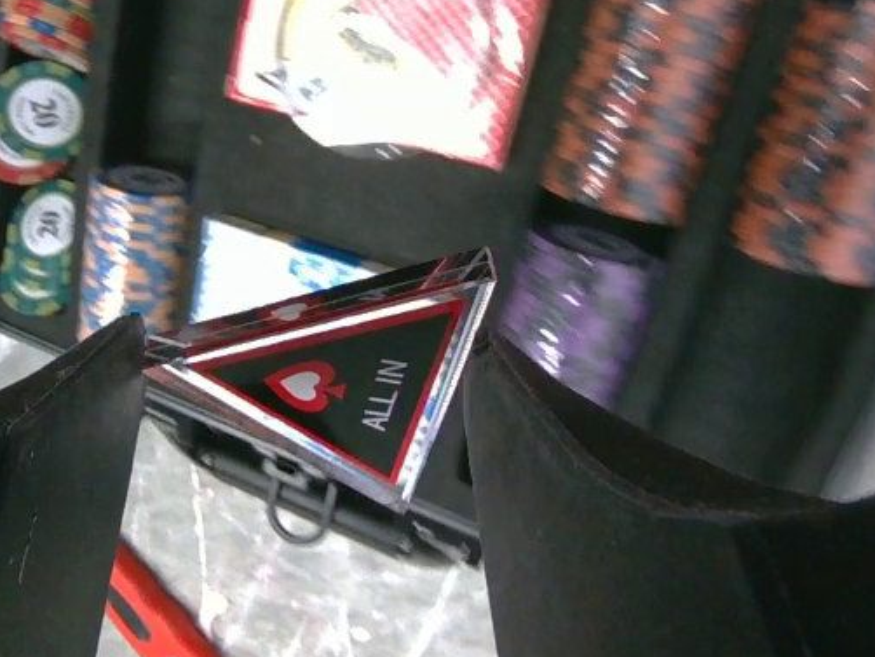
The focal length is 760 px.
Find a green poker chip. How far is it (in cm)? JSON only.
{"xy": [39, 89], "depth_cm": 29.4}
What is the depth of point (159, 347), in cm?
15.5
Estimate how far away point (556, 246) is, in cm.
21.4
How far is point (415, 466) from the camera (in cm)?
16.7
